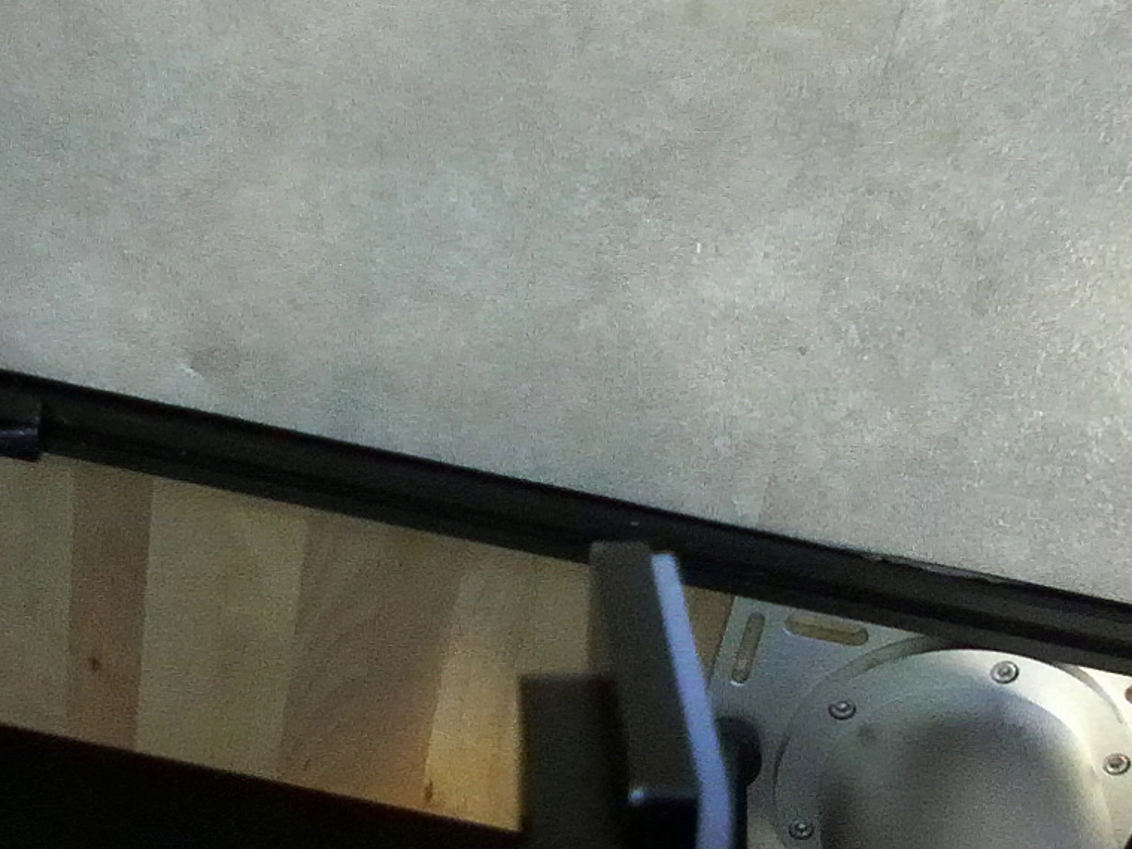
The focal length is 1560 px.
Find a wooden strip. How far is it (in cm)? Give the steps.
Location: (221, 540)
Edges: (145, 618), (293, 639)
Span in pixels = sqrt((293 - 145)^2 + (639 - 618)^2) = 149 px
Real span: about 5.6 cm
Distance from the camera = focal length * real span / span in pixels = 1560 * 5.6 / 149 = 58.6 cm
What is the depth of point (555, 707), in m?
0.133
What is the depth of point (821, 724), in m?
0.554
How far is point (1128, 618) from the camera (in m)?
0.517
